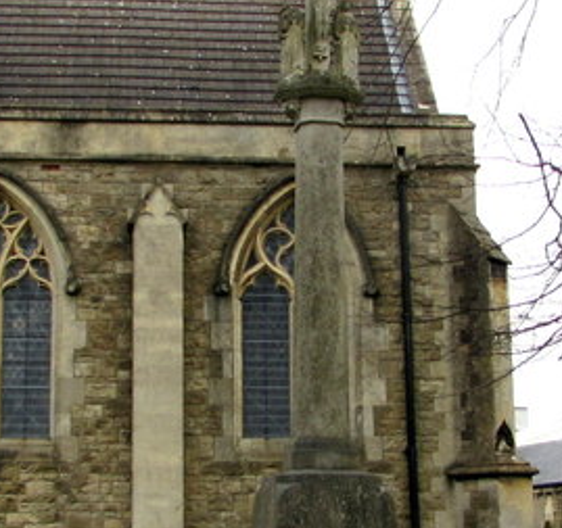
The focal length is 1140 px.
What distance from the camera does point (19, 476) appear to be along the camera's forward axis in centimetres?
1462

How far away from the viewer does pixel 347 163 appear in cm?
1627

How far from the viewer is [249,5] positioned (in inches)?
823

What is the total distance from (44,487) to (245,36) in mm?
8962

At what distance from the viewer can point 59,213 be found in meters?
15.5

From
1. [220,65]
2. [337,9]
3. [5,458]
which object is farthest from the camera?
[220,65]

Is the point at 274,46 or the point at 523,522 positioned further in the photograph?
the point at 274,46

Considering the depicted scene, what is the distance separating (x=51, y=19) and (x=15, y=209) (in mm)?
5231

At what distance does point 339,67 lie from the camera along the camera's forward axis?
834 cm

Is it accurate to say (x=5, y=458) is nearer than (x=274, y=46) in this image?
Yes

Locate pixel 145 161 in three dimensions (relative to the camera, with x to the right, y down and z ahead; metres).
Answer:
(-1.89, -1.42, 15.83)

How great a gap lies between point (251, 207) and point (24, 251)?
10.6 feet

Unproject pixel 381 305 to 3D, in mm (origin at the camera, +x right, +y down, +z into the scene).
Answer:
(1363, 581, 15883)

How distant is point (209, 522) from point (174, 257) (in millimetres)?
3560

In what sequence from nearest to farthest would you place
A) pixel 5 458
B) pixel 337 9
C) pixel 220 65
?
pixel 337 9 → pixel 5 458 → pixel 220 65

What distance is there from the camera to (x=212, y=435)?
15.2 meters

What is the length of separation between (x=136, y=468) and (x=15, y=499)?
1.65 meters

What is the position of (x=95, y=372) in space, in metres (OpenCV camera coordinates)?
(-2.49, 1.45, 15.10)

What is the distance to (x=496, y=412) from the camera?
601 inches

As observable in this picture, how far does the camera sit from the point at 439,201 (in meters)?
16.4

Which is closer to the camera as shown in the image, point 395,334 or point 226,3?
point 395,334

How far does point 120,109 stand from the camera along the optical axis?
55.7ft

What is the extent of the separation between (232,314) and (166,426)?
1.89 meters
